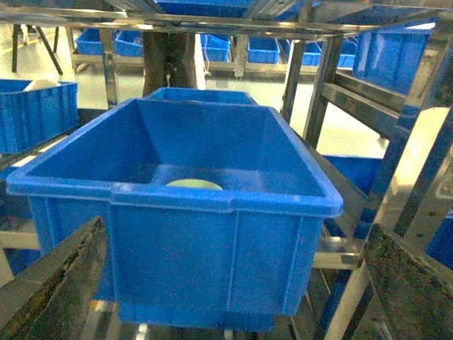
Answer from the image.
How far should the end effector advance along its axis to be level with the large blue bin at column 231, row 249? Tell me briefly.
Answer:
16.7 cm in the pointing direction.
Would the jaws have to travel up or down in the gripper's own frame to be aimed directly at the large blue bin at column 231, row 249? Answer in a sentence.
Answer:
Move the gripper down.
